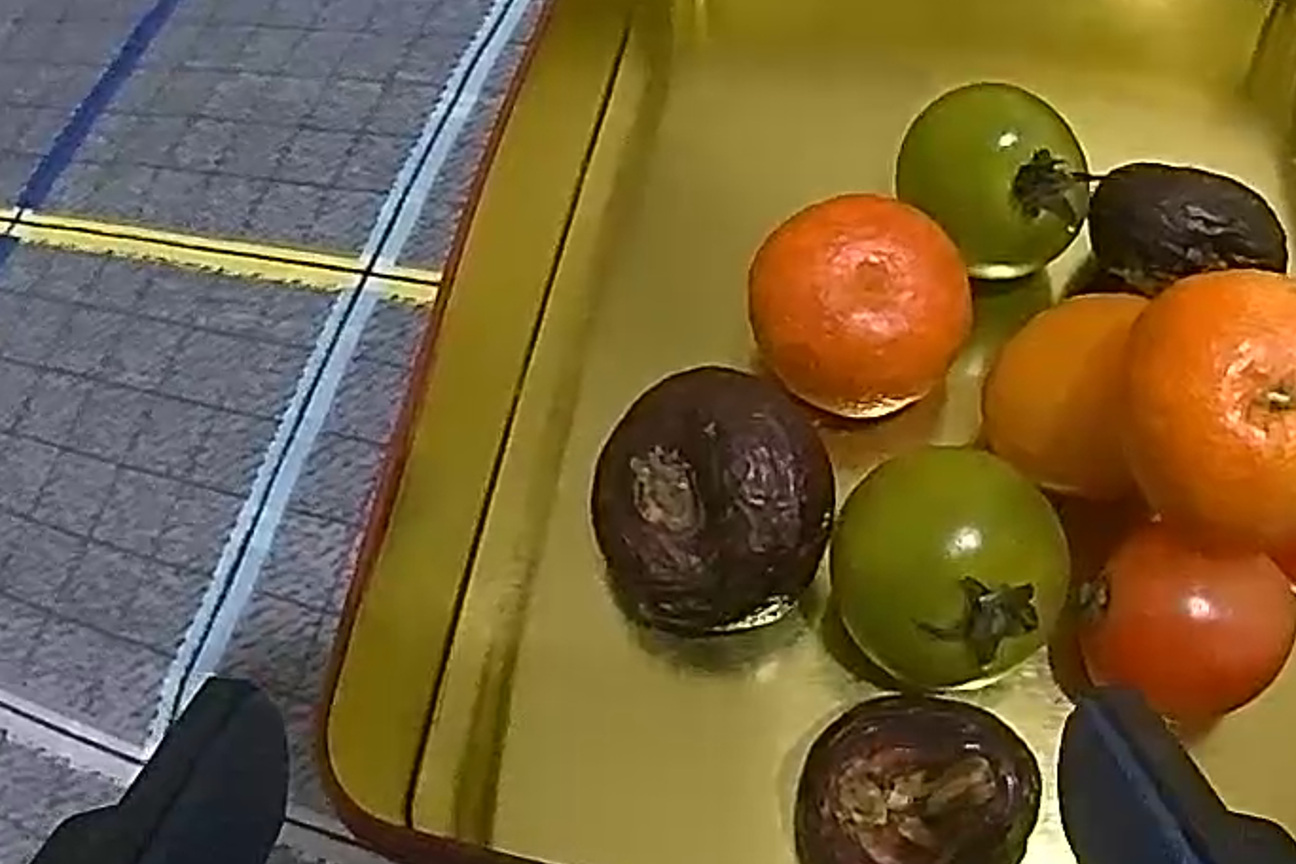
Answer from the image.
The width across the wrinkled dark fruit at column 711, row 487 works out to 3.8 cm.
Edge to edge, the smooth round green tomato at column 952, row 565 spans 3.5 cm.
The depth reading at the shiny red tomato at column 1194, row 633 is 15.5 cm.
